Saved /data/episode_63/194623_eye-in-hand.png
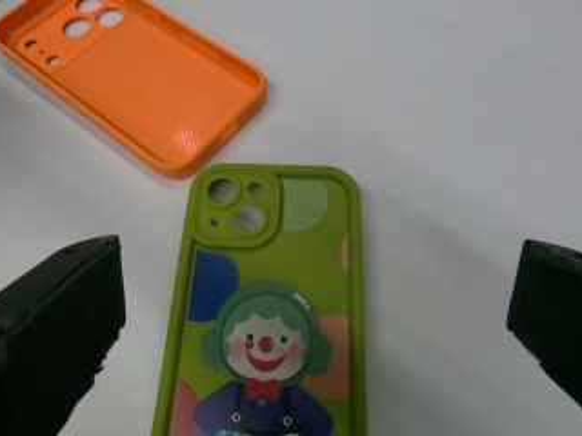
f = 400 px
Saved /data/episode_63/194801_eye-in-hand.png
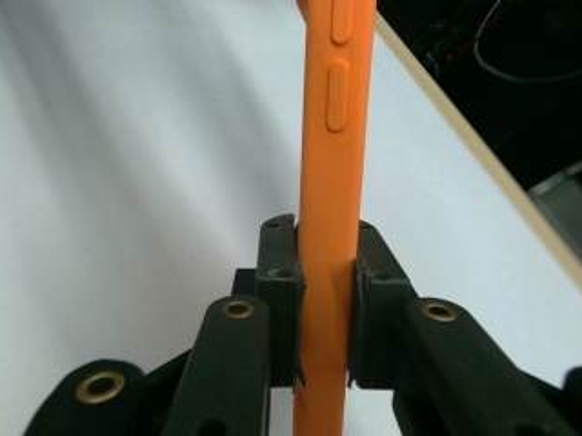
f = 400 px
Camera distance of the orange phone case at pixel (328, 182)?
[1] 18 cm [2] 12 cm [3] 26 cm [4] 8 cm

4

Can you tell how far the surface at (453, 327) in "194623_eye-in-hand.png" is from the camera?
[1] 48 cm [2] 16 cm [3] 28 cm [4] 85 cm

2

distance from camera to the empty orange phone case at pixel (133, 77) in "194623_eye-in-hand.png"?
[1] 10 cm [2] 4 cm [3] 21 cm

3

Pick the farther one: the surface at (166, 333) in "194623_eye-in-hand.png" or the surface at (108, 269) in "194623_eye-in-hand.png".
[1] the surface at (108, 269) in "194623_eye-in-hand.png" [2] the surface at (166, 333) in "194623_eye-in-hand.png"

2

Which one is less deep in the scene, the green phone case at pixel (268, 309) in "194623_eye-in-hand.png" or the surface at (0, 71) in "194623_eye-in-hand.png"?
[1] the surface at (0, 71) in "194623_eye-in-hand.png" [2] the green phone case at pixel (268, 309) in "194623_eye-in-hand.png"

2

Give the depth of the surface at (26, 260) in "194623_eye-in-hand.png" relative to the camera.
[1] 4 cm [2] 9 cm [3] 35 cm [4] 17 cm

4

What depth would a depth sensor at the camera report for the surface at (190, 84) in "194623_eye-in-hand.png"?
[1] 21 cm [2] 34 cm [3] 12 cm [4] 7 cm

1

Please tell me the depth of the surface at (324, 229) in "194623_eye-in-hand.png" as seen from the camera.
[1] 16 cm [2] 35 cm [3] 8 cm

1

